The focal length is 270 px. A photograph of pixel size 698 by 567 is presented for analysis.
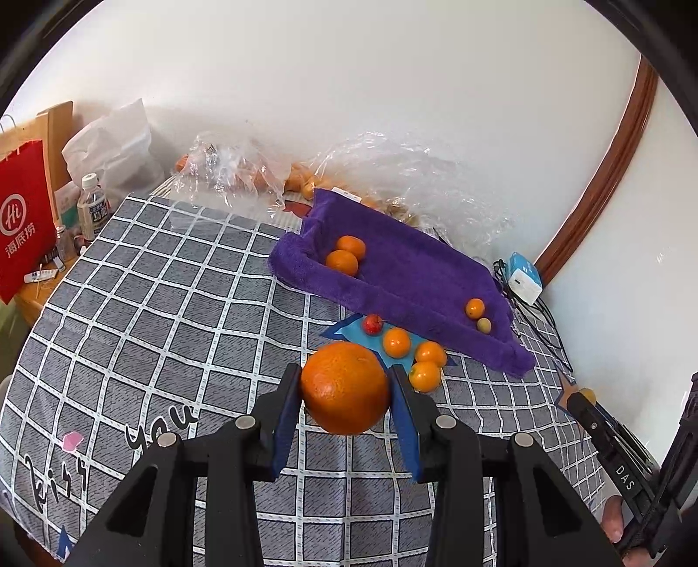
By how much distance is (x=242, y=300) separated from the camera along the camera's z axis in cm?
26.0

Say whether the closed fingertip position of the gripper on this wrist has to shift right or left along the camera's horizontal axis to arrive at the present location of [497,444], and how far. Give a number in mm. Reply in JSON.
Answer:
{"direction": "right", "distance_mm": 47}

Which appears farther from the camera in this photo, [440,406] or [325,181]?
[325,181]

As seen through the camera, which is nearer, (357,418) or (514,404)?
(357,418)

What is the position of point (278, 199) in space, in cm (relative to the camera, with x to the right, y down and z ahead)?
(-8.8, -13.7, 33.2)

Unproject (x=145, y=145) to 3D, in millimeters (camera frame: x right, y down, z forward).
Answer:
(-387, -306, 346)

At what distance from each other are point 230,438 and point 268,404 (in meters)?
0.021

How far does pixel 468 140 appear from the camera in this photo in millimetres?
457

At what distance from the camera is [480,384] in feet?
1.016

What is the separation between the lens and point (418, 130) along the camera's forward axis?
453 mm

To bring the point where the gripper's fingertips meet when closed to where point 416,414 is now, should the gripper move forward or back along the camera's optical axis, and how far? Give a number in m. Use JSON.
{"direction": "back", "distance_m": 0.051}

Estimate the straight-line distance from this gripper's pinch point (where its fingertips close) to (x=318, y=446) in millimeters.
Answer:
102

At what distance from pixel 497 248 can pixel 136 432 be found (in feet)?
2.654

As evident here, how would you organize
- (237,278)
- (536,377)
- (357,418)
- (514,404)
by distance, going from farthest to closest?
(536,377) > (514,404) > (237,278) > (357,418)

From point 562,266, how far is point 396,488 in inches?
31.04

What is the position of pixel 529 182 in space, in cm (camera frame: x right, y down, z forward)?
(46.7, -30.2, 50.6)

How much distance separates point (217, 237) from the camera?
1.001ft

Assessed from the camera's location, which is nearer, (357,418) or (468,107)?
(357,418)

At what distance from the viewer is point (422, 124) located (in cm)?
44.4

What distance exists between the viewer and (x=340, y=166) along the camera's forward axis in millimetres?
460

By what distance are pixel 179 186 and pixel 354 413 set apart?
0.371 m

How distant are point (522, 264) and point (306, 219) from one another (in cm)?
53.7

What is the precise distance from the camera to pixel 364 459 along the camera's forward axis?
194 mm

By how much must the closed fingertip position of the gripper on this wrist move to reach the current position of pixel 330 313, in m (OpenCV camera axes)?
(-0.016, -0.023, 0.164)

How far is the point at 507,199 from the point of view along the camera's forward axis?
545 millimetres

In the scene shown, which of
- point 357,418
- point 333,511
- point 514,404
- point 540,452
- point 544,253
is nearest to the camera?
point 540,452

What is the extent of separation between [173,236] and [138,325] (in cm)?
13.8
